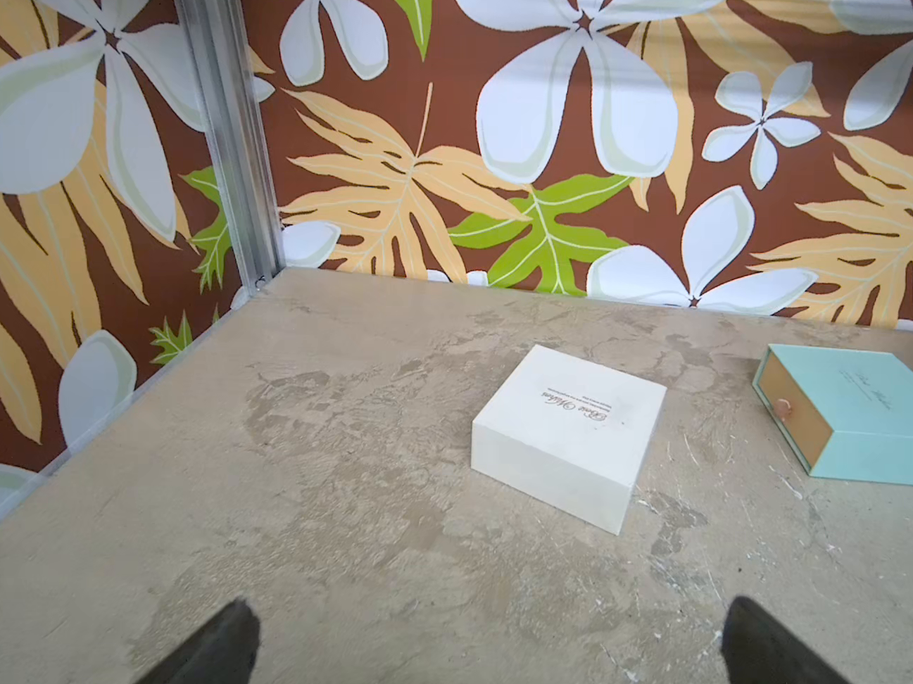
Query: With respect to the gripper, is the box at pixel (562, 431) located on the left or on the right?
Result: Right
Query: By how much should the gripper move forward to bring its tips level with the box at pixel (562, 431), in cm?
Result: 15.8 cm
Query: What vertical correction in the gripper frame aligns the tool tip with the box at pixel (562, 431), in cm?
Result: Down: 6.5 cm
